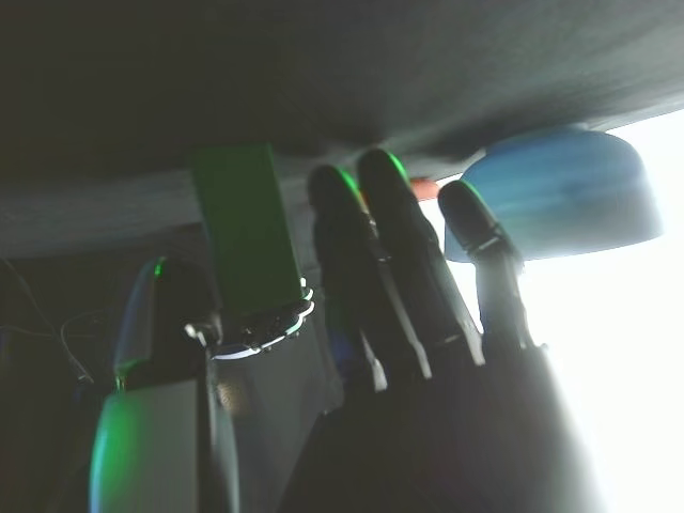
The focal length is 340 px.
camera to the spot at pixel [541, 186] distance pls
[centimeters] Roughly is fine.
19

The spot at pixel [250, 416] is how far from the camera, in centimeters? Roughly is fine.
71

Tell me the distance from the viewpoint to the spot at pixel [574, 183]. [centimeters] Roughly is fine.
18

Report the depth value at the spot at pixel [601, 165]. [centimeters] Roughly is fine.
18

